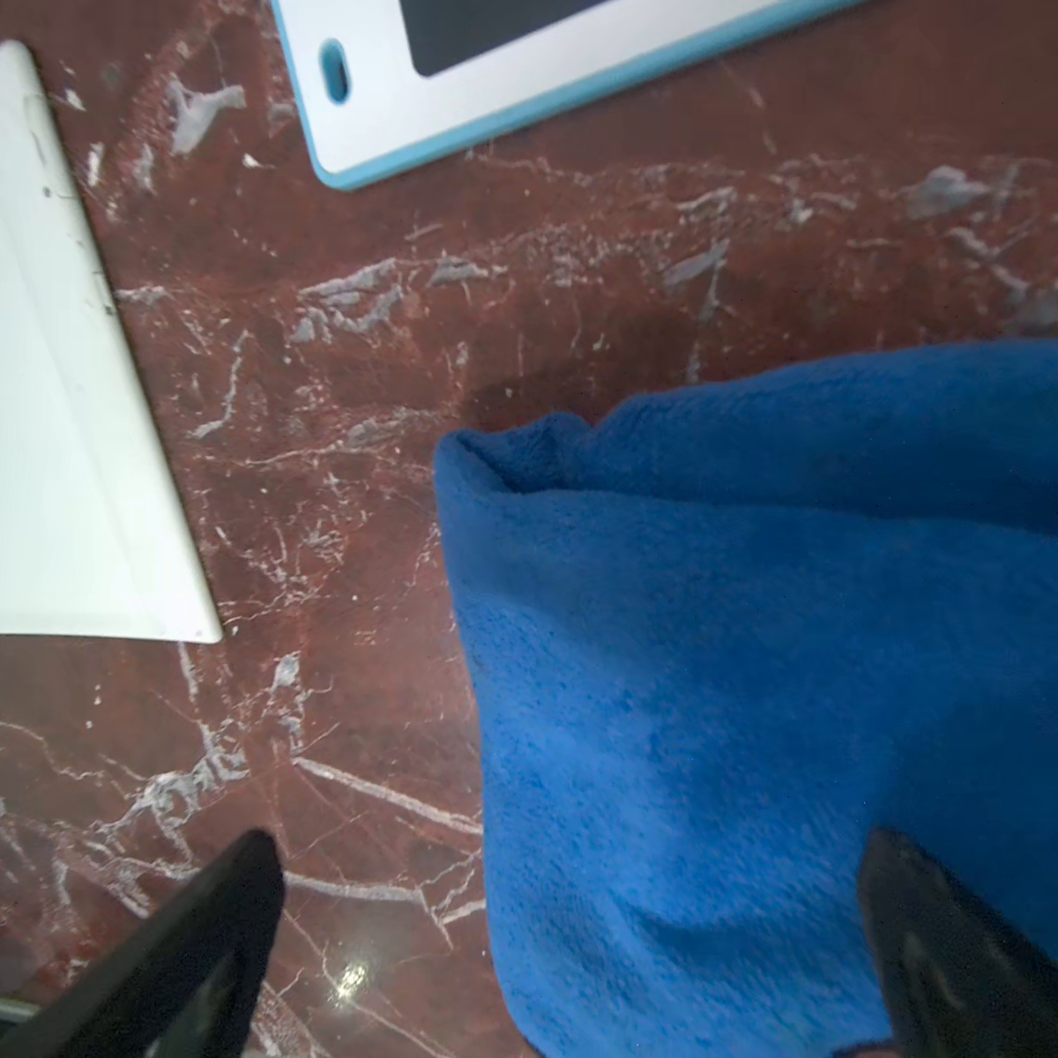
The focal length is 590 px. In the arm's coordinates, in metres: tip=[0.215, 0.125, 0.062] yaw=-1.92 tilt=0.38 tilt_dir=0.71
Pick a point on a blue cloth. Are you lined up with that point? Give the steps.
Blue cloth: pixel (806, 622)
Going straight down, the gripper lands at: (607, 771)
Gap right in the picture ≈ 0.032 m
Gap up in the picture ≈ 0.034 m
Picture right, in the arm's axes = (cos(yaw), sin(yaw)) = (cos(-1.92), sin(-1.92)) = (-0.342, -0.940)
Picture up, in the arm's axes = (-sin(yaw), cos(yaw)) = (0.940, -0.342)
Move = gap right × picture right + gap up × picture up = 0.032 × (-0.342, -0.940) + 0.034 × (0.940, -0.342) = (0.021, -0.042) m
Target = tip + move = (0.215, 0.125) + (0.021, -0.042) = (0.236, 0.083) m
Length of the move = √(0.021² + (-0.042)²) = 0.047 m
Lined up (within 0.02 m)? 0.047 ≥ 0.02, so no
